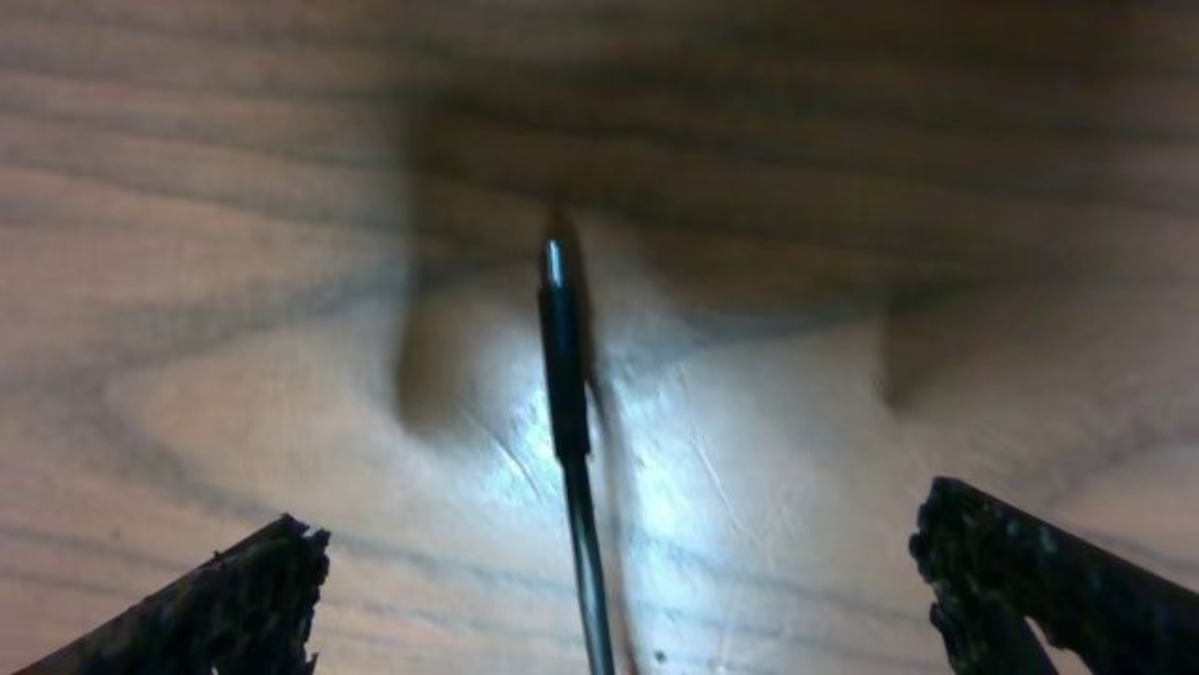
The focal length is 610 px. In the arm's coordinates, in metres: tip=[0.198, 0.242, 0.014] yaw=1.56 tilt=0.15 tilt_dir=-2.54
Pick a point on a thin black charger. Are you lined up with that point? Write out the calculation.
Thin black charger: pixel (568, 413)
Spot straight below the gripper: (606, 471)
Error right in the picture: about -0.007 m
Error up in the picture: about 0.014 m
Picture right, in the arm's axes = (cos(yaw), sin(yaw)) = (cos(1.56), sin(1.56)) = (0.011, 1.000)
Picture up, in the arm's axes = (-sin(yaw), cos(yaw)) = (-1.000, 0.011)
Move = error right * picture right + error up * picture up = -0.007 * (0.011, 1.000) + 0.014 * (-1.000, 0.011) = (-0.014, -0.007) m
New position = tip + move = (0.198, 0.242) + (-0.014, -0.007) = (0.184, 0.235) m
Distance to move = sqrt((-0.014)^2 + (-0.007)^2) = 0.016 m
Lined up (within 0.02 m)? 0.016 < 0.02, so yes
